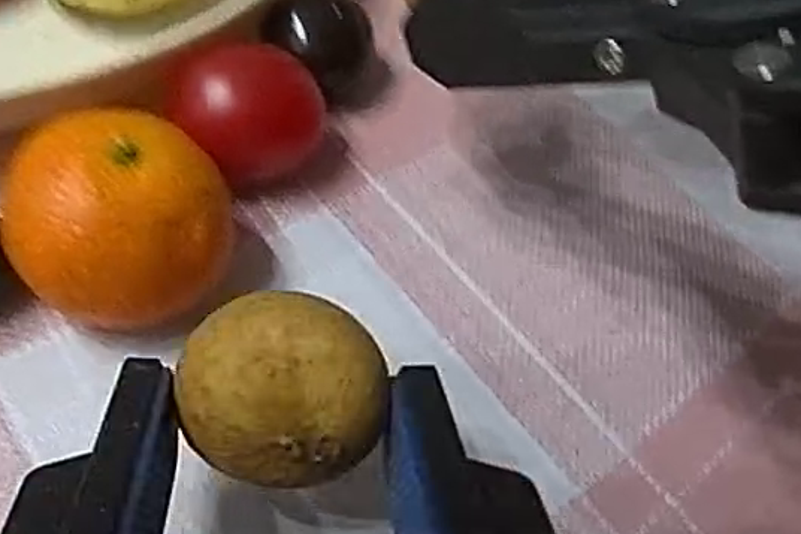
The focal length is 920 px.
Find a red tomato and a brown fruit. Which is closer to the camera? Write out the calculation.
Red tomato: at (248, 100), depth ≈ 17.8 cm
Brown fruit: at (283, 385), depth ≈ 11.2 cm
Depths: 11.2 < 17.8
Closer: brown fruit
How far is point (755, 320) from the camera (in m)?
0.177
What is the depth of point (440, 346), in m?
0.168
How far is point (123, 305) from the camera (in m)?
0.152
